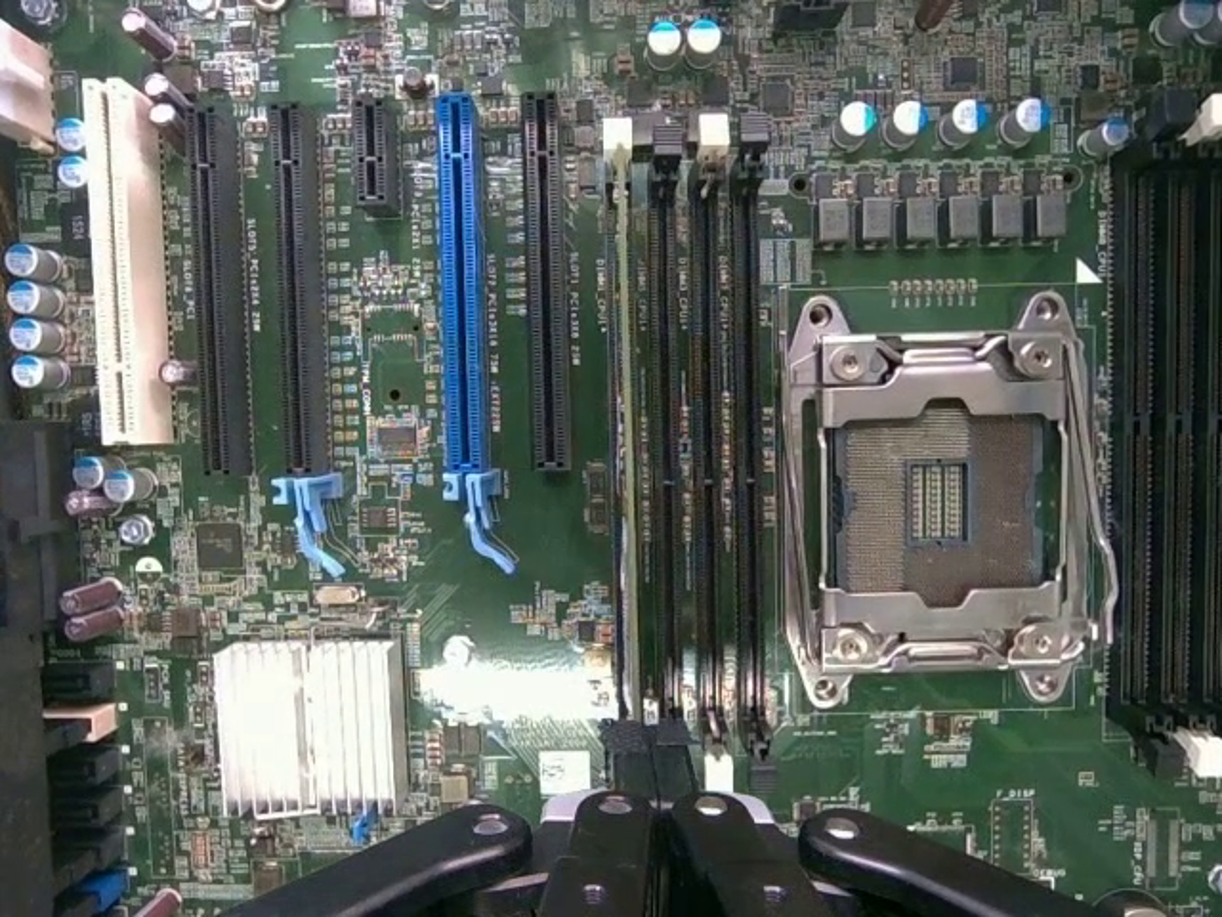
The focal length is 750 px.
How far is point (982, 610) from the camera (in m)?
0.185
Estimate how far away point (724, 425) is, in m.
0.188
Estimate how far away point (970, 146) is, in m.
0.185
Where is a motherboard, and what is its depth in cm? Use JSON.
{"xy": [516, 381], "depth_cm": 19.0}
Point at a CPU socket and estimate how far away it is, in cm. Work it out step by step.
Location: (944, 520)
Opposite edges: (943, 335), (952, 670)
Size in pixels = sqrt((952 - 943)^2 + (670 - 335)^2) = 335 px
Physical size: about 8.3 cm
Depth = focal length * physical size / size in pixels = 750 * 8.3 / 335 = 18.6 cm
